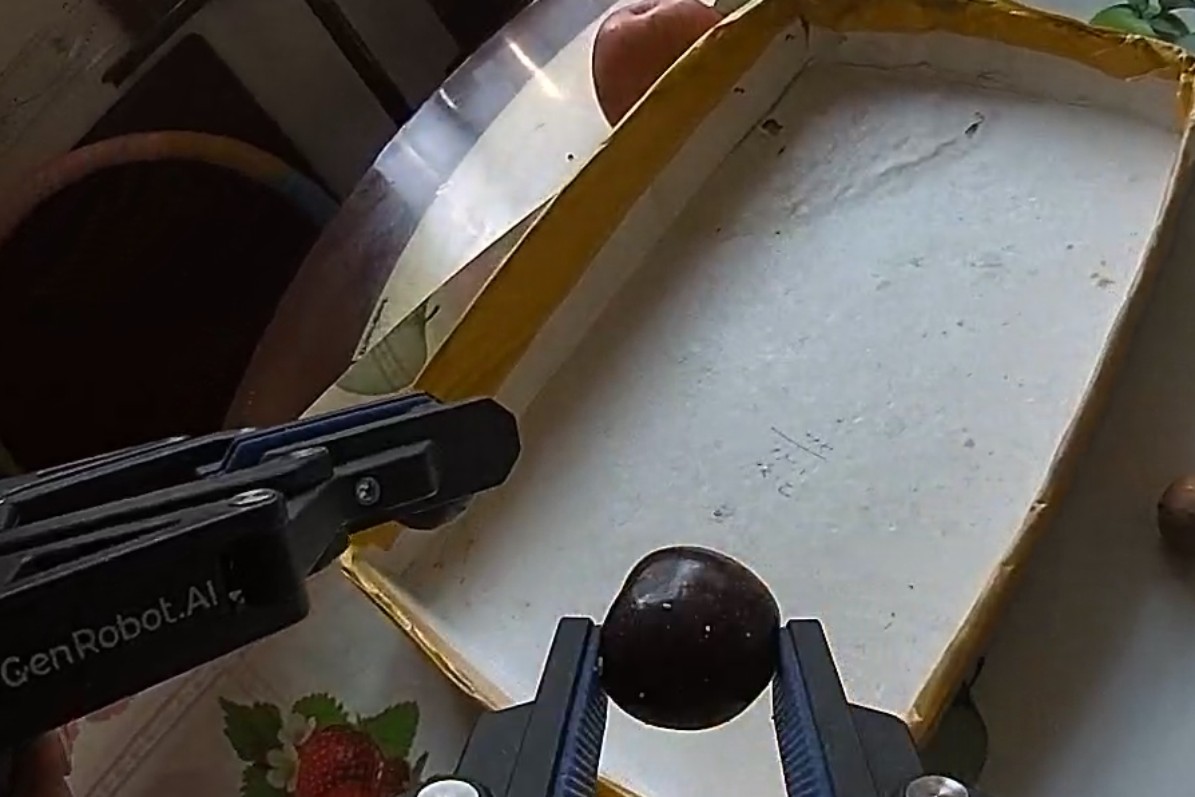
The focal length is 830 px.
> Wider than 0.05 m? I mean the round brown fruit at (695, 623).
no
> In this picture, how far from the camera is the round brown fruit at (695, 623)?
0.114 m
